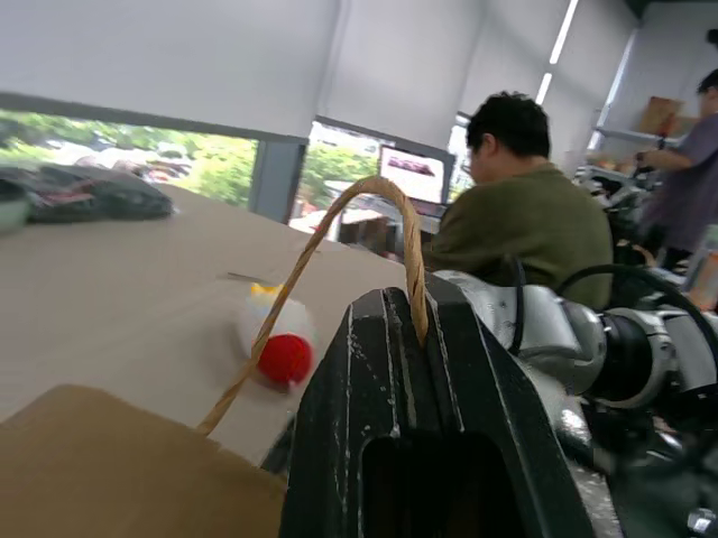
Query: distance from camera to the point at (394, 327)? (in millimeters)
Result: 72
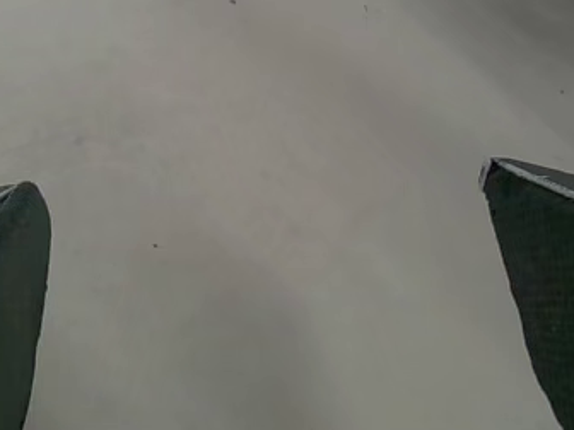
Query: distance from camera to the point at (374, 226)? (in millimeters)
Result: 178
